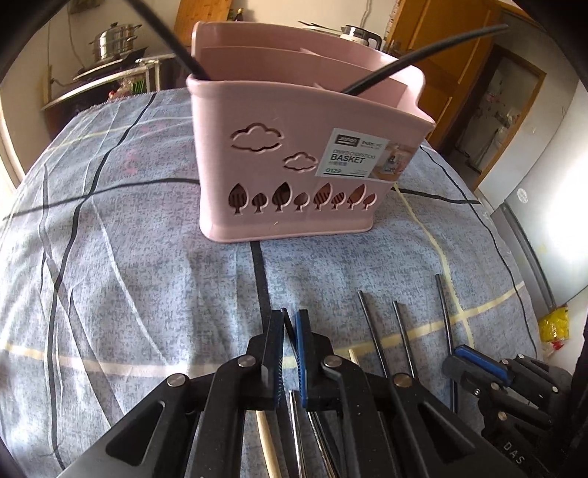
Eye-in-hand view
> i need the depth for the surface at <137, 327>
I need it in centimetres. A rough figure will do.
10 centimetres
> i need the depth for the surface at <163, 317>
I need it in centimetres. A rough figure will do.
11 centimetres
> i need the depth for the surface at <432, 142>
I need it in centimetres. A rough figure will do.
144 centimetres
